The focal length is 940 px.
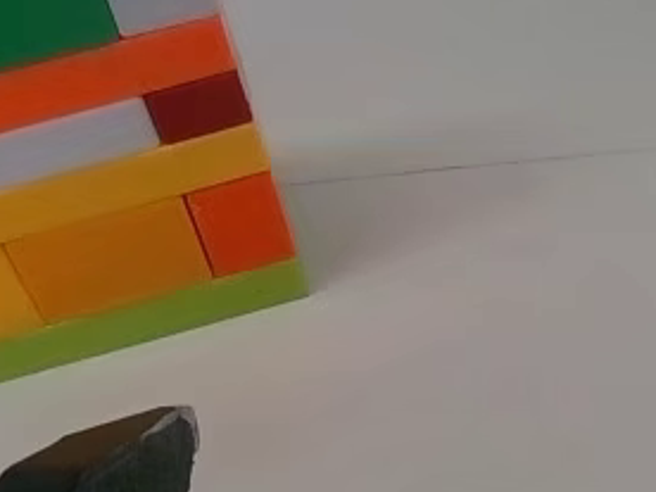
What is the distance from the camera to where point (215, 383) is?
17.4cm

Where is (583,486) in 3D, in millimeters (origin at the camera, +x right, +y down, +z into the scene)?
(37, 35, 130)

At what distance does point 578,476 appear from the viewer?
13.2cm

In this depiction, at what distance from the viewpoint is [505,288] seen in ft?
0.578

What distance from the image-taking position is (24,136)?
0.550ft

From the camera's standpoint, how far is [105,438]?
89 millimetres

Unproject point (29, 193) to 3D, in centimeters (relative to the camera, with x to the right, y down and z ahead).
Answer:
(-5.2, -0.9, 17.3)

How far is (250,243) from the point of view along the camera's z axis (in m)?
0.181

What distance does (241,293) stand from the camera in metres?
0.184

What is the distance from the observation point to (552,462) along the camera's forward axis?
0.447ft

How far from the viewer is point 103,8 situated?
0.157 metres

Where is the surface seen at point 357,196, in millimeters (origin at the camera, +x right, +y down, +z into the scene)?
(7, -11, 213)

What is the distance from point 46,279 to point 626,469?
111mm

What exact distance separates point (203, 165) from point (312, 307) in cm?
3.5
